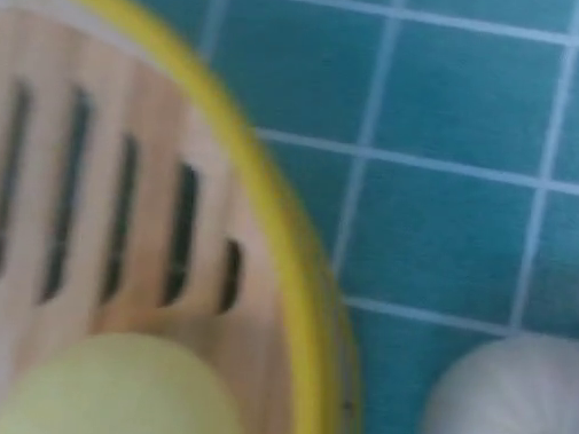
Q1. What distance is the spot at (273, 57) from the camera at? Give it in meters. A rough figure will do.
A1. about 0.28 meters

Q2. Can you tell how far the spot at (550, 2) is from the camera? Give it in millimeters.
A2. about 276 millimeters

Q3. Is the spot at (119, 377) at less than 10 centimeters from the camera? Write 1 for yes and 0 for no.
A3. 0

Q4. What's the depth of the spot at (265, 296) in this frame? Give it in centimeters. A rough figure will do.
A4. about 24 centimeters

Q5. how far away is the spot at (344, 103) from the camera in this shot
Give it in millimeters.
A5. about 278 millimeters

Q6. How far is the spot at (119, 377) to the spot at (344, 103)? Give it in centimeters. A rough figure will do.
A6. about 10 centimeters

